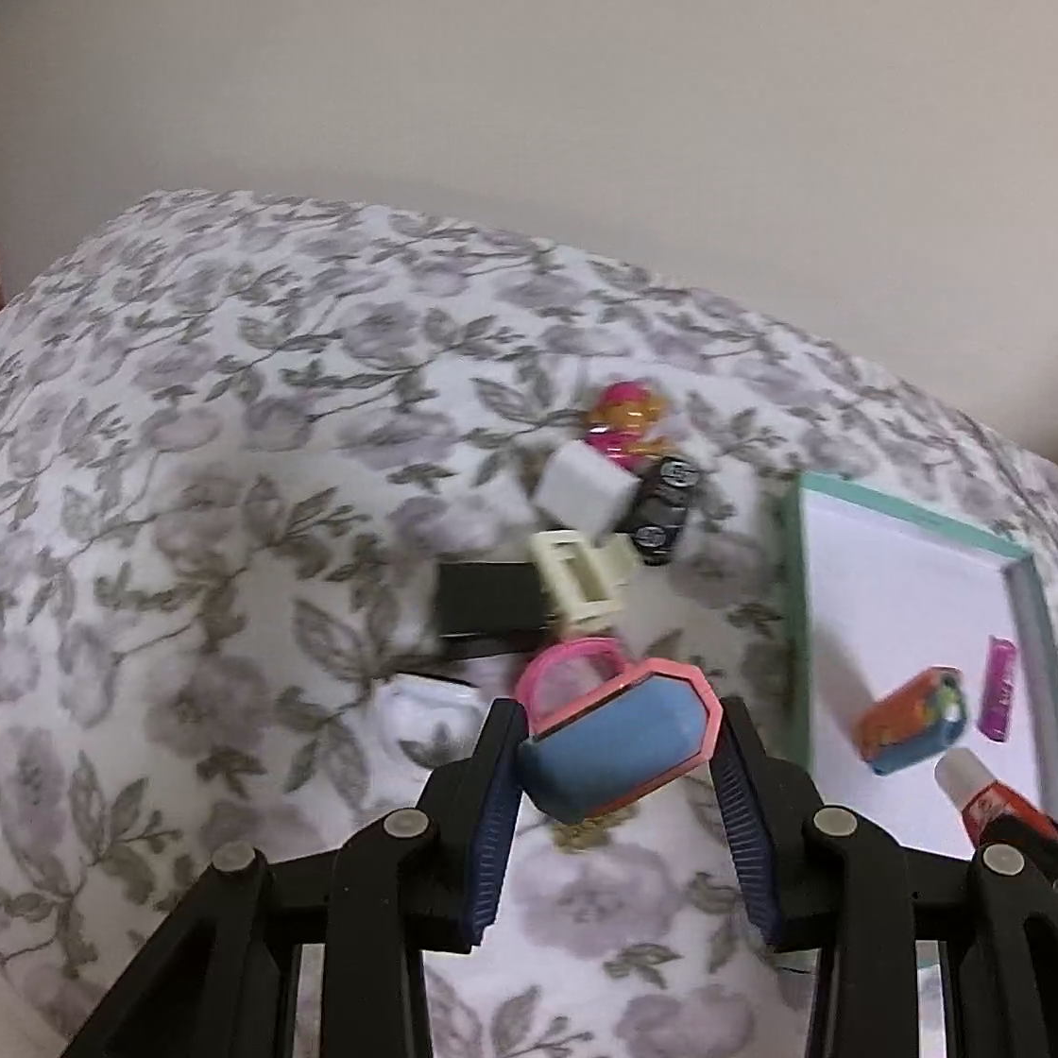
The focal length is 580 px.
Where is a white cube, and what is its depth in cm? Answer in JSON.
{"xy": [583, 485], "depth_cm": 30.4}
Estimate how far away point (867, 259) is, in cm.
44.4
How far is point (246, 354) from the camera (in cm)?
34.5
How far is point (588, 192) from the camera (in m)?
0.458
